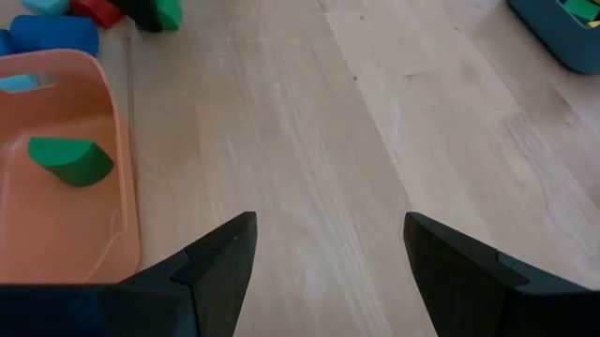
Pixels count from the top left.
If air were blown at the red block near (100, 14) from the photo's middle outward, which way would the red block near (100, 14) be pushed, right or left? Left
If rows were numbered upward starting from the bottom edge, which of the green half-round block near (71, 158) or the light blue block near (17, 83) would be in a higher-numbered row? The light blue block
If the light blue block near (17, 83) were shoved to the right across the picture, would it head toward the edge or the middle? The middle
